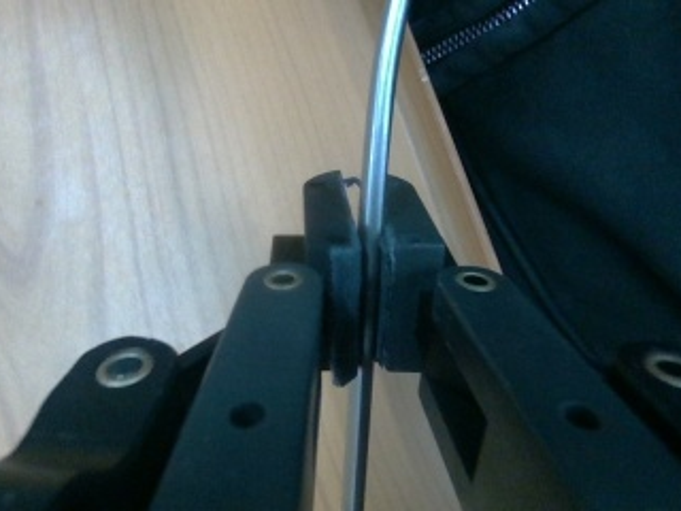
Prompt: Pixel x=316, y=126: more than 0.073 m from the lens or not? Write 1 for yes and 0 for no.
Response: 1

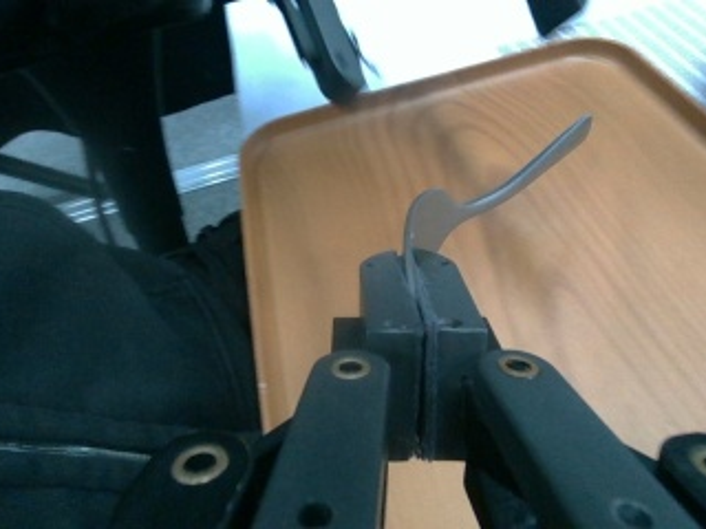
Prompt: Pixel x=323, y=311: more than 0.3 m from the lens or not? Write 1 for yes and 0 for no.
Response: 0

